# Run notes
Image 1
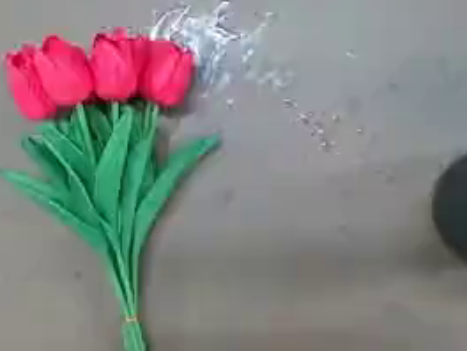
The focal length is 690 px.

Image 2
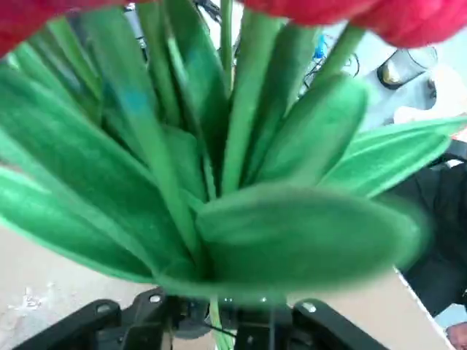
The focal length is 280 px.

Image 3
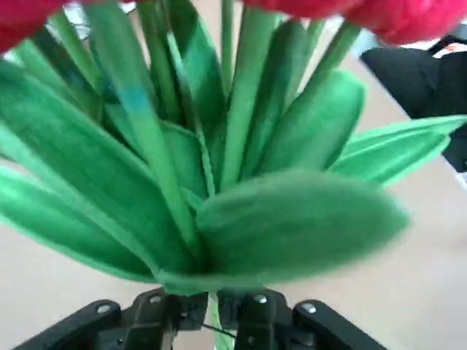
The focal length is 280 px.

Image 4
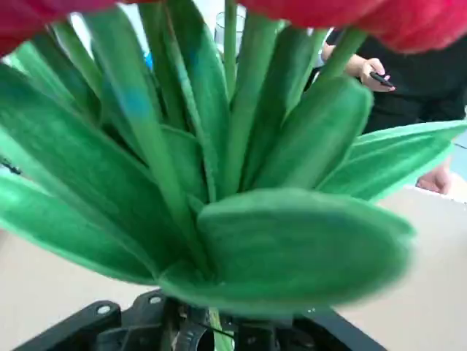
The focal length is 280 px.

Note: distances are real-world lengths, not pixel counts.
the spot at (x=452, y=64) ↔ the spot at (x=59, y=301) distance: 1.162 m
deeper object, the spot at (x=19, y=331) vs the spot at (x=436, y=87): the spot at (x=436, y=87)
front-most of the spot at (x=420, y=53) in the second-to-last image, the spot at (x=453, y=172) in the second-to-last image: the spot at (x=453, y=172) in the second-to-last image
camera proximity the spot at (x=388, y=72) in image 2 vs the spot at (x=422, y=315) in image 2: the spot at (x=422, y=315) in image 2
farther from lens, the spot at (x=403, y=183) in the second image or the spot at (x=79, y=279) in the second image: the spot at (x=403, y=183) in the second image
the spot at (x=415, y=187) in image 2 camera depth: 1.061 m
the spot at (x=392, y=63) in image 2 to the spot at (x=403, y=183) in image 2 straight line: 1.007 m
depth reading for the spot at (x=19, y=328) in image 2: 0.481 m
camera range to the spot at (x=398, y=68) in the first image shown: 0.561 m
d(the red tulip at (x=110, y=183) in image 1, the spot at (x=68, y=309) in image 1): 0.128 m
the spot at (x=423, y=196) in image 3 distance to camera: 0.791 m
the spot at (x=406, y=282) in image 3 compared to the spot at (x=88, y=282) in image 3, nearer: the spot at (x=88, y=282) in image 3
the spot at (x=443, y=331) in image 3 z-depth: 0.725 m
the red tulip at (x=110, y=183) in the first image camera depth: 0.533 m
